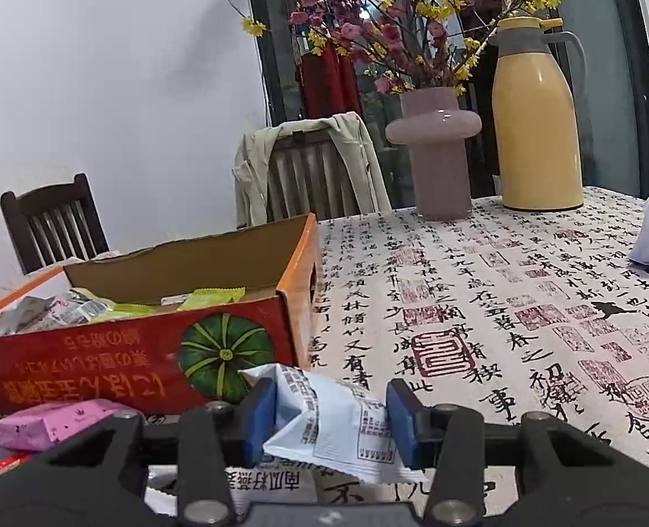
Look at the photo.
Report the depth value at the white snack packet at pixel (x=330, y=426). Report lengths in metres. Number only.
0.121
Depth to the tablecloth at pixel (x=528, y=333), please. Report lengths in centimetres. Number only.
26.0
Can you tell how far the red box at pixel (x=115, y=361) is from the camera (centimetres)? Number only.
22.6
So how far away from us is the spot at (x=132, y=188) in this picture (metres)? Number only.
1.637
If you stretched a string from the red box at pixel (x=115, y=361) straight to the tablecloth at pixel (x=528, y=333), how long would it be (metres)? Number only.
0.266
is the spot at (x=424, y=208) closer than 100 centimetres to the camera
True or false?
True.
